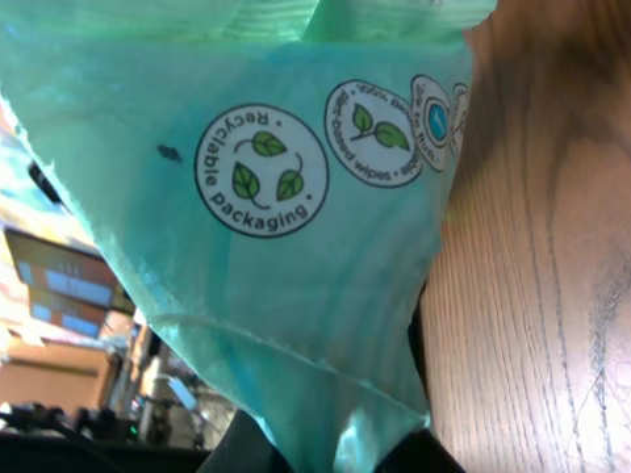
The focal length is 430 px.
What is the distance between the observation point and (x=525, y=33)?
1.161 feet

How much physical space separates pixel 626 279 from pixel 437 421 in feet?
0.546

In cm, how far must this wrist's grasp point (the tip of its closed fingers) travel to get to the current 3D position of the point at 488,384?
24.1

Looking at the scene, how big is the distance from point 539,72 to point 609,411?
0.799 feet

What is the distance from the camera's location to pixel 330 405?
2.65 inches

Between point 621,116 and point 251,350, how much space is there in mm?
292

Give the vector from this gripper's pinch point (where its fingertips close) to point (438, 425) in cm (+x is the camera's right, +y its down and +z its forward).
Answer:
(9.4, 10.7, 22.6)

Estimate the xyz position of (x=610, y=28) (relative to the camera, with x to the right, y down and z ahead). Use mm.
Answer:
(198, -140, 285)

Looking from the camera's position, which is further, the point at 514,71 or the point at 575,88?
the point at 514,71

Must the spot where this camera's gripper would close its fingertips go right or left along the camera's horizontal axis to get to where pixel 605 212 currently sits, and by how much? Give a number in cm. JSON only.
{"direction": "right", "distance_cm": 17.5}

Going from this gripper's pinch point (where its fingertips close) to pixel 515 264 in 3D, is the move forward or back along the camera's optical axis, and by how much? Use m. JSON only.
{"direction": "forward", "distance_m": 0.206}

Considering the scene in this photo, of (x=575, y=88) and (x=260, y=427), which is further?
(x=575, y=88)

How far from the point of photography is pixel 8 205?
1.561m

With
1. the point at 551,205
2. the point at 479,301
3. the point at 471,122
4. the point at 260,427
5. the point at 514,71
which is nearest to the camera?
the point at 260,427

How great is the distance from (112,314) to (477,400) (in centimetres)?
221.6

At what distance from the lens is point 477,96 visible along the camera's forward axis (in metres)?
0.386

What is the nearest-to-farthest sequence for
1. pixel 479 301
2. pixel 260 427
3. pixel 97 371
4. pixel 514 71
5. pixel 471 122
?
1. pixel 260 427
2. pixel 479 301
3. pixel 514 71
4. pixel 471 122
5. pixel 97 371

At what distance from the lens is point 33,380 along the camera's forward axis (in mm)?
3462

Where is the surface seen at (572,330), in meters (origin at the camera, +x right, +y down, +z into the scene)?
(0.152, 0.056, 0.252)

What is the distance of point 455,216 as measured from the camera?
37.0 cm

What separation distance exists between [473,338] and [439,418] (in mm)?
66

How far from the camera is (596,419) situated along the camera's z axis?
227 millimetres

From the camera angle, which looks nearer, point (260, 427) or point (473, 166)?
point (260, 427)

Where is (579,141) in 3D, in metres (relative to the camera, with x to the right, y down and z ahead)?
(0.175, -0.063, 0.284)

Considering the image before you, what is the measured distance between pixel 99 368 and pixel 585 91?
12.902 ft

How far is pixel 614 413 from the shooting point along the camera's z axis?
0.221 m

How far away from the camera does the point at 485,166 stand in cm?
35.4
